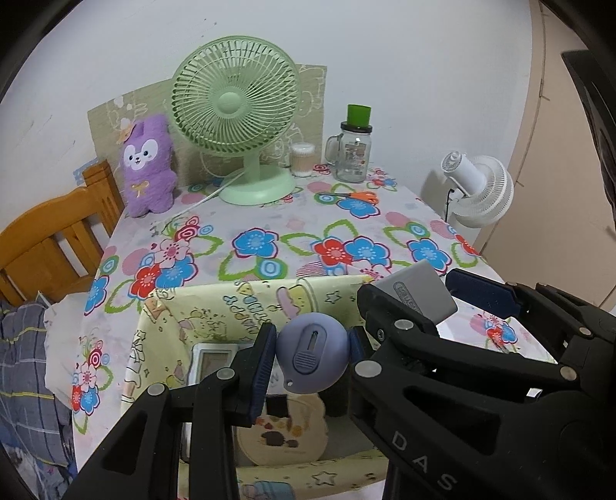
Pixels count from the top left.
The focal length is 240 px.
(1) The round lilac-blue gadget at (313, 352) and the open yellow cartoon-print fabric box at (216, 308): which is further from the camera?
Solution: the open yellow cartoon-print fabric box
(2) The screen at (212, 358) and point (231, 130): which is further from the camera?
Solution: point (231, 130)
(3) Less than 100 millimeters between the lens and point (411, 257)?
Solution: no
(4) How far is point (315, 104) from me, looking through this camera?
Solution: 49.2 centimeters
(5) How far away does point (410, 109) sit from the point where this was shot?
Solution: 56.3 centimeters
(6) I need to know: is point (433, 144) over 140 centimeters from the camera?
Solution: no
